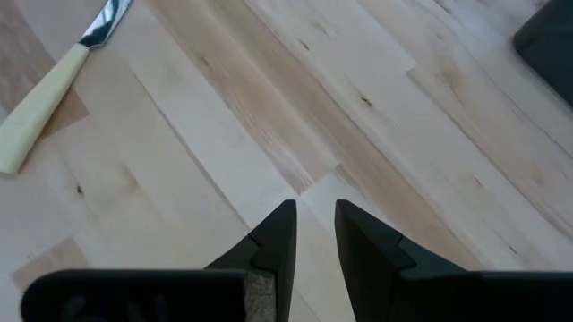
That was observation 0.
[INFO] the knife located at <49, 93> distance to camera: 0.21 metres.
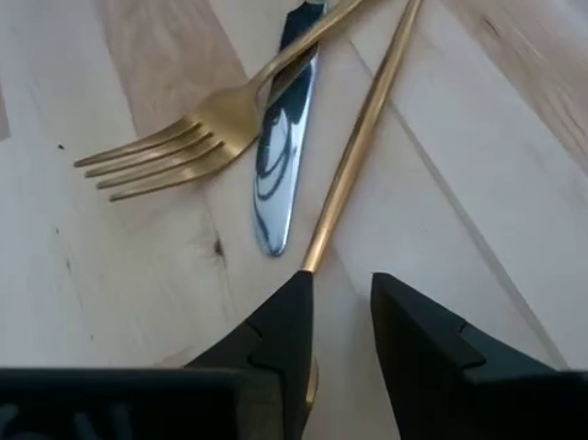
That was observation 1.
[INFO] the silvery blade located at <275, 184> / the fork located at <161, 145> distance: 0.04 metres.
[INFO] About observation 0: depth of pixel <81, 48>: 0.23 metres.
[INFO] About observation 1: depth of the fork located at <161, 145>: 0.12 metres.
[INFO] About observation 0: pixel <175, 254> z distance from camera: 0.20 metres.
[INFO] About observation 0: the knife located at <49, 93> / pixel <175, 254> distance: 0.15 metres.
